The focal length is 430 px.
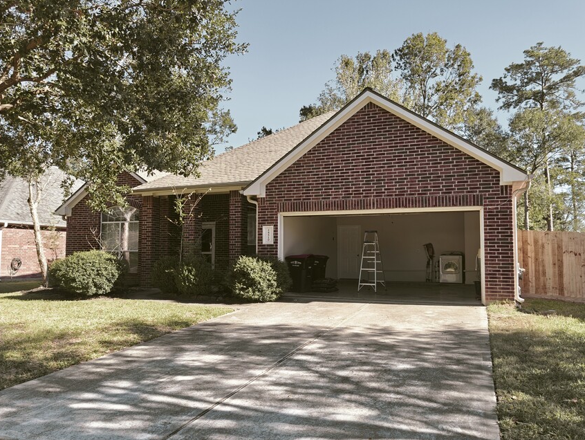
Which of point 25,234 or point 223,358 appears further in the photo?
point 25,234

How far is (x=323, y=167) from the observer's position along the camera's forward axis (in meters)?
12.1

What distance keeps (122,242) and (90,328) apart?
30.0 ft

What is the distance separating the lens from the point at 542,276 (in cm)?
1190

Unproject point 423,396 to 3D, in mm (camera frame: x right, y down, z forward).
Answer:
(1315, 1774, 4343)

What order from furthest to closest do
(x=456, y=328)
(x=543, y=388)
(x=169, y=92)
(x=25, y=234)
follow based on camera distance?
(x=25, y=234) > (x=169, y=92) > (x=456, y=328) > (x=543, y=388)

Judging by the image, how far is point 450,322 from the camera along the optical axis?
8.34m

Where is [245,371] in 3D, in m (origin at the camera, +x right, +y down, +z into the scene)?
(-0.57, 1.84, 5.23)

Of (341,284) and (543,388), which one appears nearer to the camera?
(543,388)

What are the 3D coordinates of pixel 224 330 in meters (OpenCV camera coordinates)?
(-1.22, 1.98, 7.76)

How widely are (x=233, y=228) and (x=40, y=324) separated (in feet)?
21.5

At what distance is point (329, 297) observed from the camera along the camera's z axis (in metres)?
12.1

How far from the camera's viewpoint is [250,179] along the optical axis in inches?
536

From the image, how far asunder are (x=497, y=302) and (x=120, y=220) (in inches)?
523

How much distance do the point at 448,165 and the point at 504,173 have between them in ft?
4.22

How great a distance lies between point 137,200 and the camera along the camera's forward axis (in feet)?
52.6

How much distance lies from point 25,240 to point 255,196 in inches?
657

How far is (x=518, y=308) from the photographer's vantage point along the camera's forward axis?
9828mm

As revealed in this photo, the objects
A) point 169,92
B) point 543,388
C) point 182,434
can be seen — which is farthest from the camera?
point 169,92

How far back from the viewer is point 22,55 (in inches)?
301

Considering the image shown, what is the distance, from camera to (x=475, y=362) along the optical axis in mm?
5538

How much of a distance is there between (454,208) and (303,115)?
27.8 meters

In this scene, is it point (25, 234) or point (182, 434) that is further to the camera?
point (25, 234)
